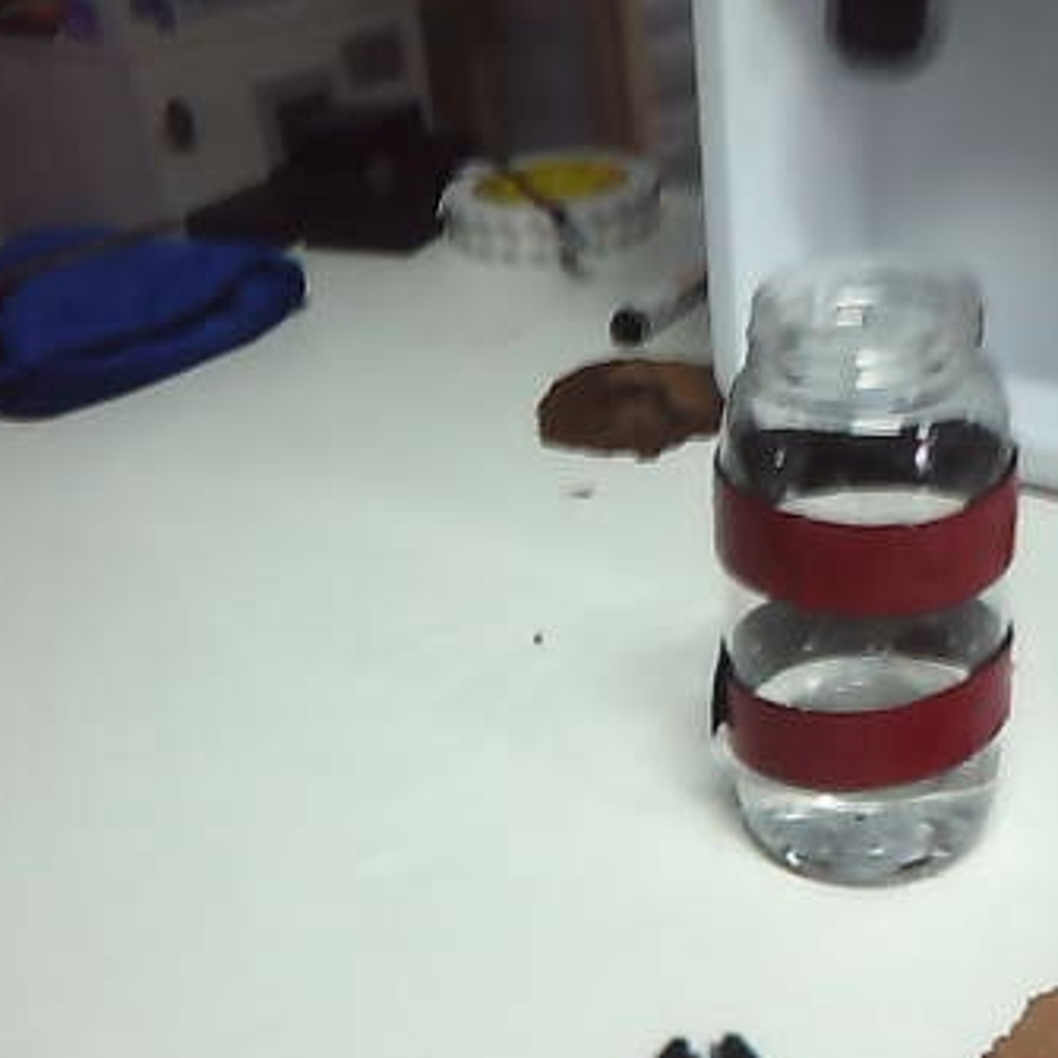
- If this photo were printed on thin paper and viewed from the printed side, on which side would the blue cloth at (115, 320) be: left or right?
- left
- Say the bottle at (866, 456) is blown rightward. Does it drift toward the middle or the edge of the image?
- the edge
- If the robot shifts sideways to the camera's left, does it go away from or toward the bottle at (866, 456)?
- away from
